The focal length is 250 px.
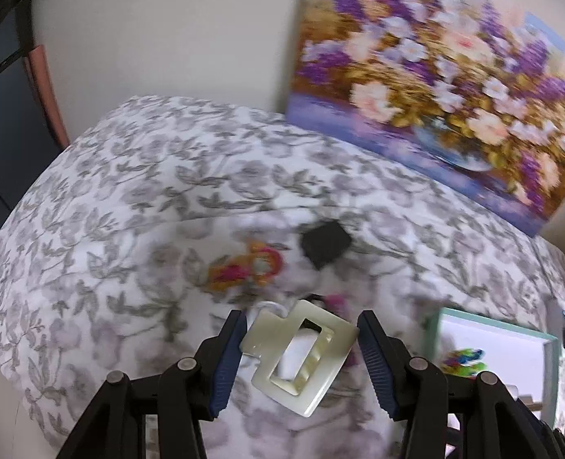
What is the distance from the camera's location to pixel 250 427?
0.18 meters

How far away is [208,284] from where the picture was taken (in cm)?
26.9

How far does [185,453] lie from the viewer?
0.04 m

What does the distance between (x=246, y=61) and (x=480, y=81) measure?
0.44 meters

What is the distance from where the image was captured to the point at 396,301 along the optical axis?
26.5cm

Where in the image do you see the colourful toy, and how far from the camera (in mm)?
(463, 361), 183 mm

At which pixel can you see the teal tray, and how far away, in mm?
(490,325), 225 mm

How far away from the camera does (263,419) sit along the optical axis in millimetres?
190

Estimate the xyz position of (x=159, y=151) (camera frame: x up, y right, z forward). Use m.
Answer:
(0.144, -0.224, 0.406)

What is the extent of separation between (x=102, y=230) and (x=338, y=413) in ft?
1.26

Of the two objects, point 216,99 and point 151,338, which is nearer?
point 151,338

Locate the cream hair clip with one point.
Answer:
[301, 355]

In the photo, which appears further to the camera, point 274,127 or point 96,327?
point 274,127

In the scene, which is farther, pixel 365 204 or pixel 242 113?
pixel 242 113

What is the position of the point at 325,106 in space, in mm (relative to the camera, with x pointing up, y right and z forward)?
(222, 74, 412)

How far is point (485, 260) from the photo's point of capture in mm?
303

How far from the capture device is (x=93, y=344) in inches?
8.36

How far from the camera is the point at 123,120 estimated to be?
48.8cm

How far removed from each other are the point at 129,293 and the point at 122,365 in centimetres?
8.6

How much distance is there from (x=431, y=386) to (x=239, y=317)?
84 mm
